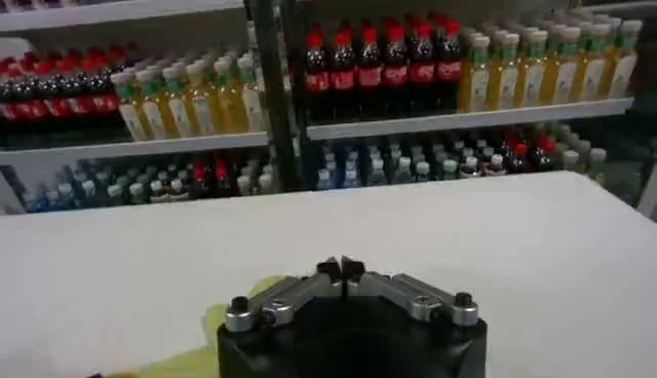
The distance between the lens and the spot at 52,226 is 48.2 centimeters.
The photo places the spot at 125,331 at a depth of 30.5 centimeters.
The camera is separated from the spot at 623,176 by 99.9 centimeters.
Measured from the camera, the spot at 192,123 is 98.1 centimeters away.
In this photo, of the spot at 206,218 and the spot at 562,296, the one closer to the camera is the spot at 562,296.
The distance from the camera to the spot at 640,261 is 32.5 centimeters.
